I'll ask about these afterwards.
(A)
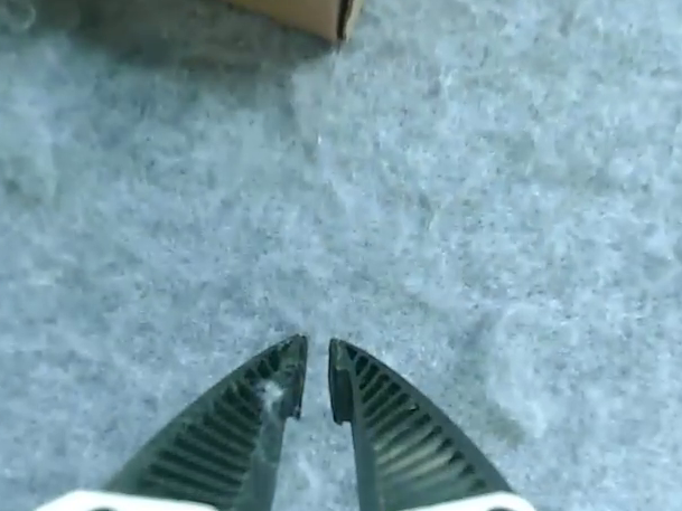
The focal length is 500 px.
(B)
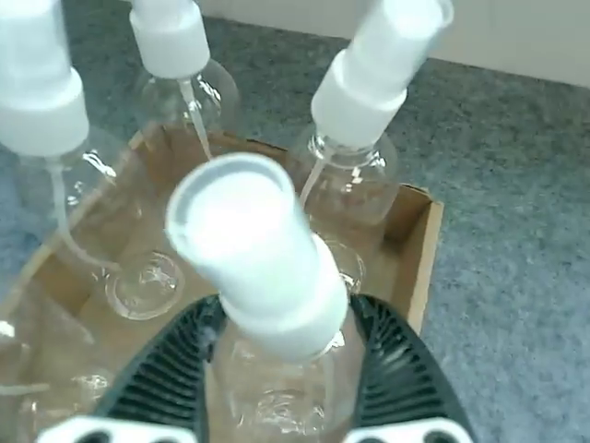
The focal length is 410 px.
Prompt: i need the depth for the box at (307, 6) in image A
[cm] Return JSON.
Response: {"answer_cm": 13.6}

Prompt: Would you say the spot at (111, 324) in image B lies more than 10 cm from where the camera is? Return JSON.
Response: {"answer": true}

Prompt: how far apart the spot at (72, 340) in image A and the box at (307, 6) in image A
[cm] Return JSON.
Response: {"answer_cm": 10.6}

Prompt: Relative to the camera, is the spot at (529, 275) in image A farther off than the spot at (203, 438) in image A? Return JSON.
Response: {"answer": true}

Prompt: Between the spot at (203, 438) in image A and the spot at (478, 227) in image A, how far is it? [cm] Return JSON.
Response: {"answer_cm": 9.2}

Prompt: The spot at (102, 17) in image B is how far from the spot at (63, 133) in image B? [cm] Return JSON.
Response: {"answer_cm": 28.1}

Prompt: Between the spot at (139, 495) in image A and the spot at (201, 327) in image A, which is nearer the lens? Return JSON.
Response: {"answer": "spot at (139, 495) in image A"}

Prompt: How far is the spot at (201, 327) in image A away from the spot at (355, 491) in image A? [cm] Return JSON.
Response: {"answer_cm": 5.8}

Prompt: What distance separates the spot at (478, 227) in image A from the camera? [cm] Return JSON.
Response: {"answer_cm": 14.3}

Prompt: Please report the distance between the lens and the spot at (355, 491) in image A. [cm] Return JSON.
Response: {"answer_cm": 12.7}

